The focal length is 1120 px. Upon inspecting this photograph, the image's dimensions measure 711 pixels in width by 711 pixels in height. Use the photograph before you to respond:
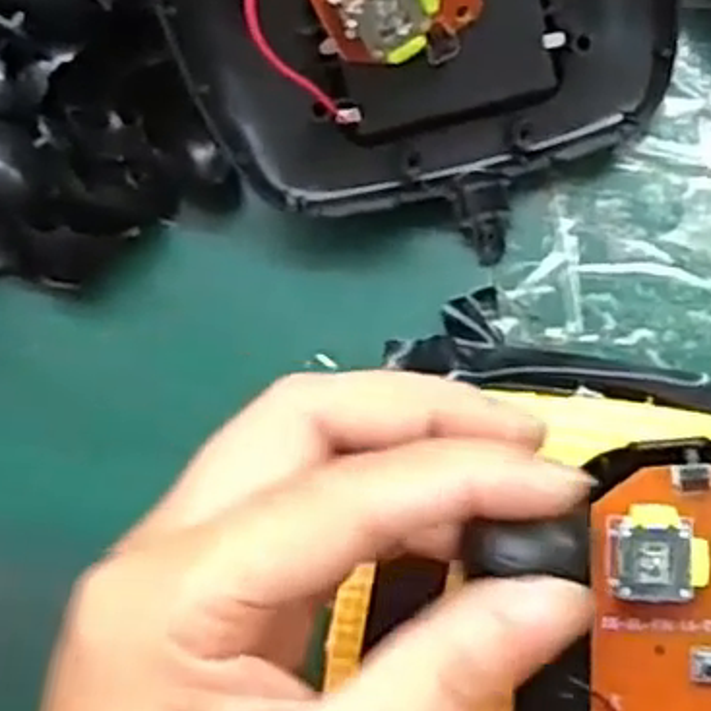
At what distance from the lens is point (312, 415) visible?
21.3cm

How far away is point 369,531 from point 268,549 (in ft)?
0.056

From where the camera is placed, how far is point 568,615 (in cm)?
19.8

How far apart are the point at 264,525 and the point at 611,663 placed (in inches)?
3.90

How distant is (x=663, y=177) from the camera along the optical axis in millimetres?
284

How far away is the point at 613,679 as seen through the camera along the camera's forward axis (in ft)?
0.799

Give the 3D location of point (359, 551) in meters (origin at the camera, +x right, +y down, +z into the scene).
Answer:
(0.001, 0.032, 0.189)

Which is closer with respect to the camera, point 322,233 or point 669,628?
point 669,628

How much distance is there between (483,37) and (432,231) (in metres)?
0.054

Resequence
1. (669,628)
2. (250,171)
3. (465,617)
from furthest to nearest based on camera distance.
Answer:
1. (250,171)
2. (669,628)
3. (465,617)

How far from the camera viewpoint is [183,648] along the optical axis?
18.5cm

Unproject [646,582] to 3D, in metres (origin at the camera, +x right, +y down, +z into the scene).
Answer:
(0.061, 0.048, 0.234)

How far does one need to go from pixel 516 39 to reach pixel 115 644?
0.556 ft

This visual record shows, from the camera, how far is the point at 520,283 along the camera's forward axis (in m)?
0.287

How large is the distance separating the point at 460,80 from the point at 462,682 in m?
0.149

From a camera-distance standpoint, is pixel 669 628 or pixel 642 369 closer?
pixel 669 628

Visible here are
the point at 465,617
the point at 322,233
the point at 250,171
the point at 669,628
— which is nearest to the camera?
the point at 465,617

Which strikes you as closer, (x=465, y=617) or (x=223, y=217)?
(x=465, y=617)

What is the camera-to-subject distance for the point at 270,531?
18.6 cm

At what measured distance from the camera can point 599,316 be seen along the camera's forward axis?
284mm

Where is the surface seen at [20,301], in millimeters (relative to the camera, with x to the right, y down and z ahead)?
(-89, -15, 313)

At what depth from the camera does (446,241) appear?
29.9 centimetres

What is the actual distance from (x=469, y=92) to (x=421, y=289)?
54 millimetres
